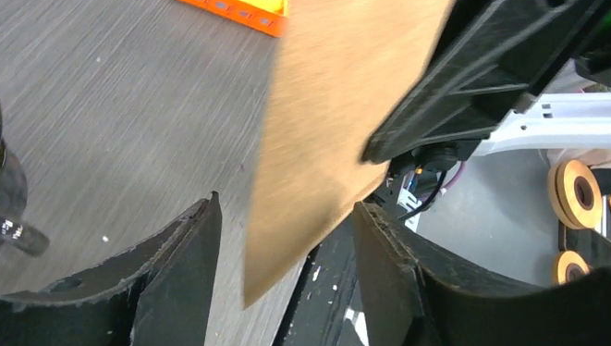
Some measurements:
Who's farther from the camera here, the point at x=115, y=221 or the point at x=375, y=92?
The point at x=115, y=221.
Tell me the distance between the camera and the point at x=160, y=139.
15.5 inches.
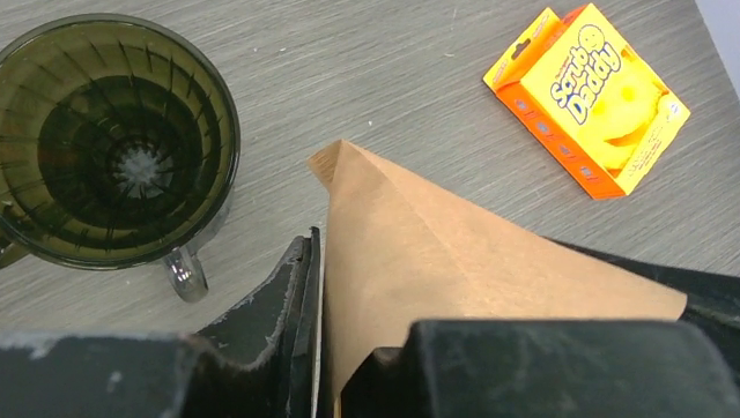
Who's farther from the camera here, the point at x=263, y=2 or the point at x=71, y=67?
The point at x=263, y=2.
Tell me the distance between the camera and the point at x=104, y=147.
9.9 inches.
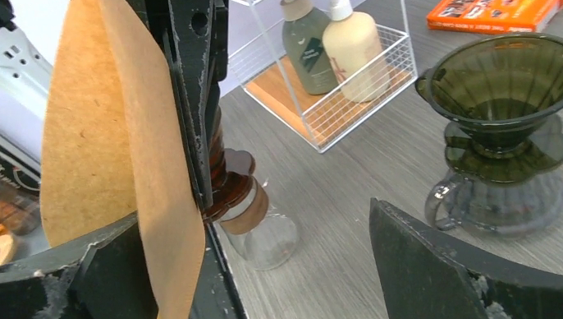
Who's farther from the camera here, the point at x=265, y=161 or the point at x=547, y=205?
The point at x=265, y=161.
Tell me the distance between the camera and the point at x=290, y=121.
24.5 inches.
